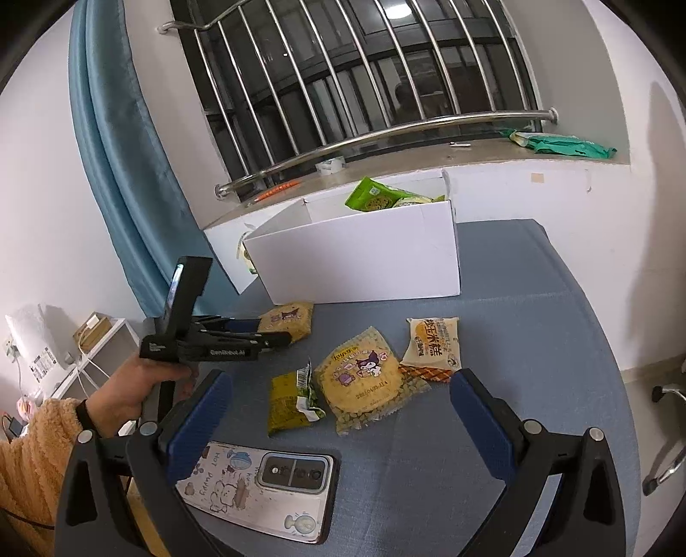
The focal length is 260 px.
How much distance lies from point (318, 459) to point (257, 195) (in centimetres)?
108.1

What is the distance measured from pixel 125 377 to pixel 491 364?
34.9 cm

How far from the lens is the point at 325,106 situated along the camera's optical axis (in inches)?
31.80

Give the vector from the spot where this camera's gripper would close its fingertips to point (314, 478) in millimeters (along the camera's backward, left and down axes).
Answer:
(-32, 19, 100)

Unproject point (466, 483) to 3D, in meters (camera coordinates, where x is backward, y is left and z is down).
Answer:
(-0.130, -0.087, 0.129)

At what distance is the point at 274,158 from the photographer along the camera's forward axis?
3.240 feet

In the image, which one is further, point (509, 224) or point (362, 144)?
point (362, 144)

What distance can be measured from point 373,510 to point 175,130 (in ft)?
3.465

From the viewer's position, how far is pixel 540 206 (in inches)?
15.10

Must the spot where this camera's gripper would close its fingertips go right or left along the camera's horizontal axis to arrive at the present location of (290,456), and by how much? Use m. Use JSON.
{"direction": "left", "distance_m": 0.040}

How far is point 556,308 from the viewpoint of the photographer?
0.217 metres

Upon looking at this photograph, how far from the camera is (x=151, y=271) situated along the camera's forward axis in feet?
2.088

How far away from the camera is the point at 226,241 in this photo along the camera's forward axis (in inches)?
27.97

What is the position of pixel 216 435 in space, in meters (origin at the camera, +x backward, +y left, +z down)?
(-0.228, 0.129, 0.148)

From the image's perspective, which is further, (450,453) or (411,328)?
(411,328)

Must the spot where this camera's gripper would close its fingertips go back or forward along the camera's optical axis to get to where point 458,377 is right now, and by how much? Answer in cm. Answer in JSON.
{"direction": "back", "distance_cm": 3.4}

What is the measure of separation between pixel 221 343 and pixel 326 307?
0.541ft

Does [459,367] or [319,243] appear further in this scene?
[319,243]

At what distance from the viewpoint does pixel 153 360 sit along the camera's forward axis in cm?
20.6

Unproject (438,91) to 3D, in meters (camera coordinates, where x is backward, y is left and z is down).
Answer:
(-0.640, -0.337, -0.684)

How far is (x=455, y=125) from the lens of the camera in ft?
2.191

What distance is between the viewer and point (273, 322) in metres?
0.342

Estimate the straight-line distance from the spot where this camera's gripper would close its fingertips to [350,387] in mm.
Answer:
95

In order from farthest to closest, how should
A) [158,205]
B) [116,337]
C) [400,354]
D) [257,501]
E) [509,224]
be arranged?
1. [116,337]
2. [158,205]
3. [509,224]
4. [400,354]
5. [257,501]

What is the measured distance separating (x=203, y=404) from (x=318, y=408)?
0.147 meters

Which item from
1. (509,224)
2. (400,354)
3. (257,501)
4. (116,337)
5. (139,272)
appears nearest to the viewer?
(257,501)

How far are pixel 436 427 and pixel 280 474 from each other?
0.420 feet
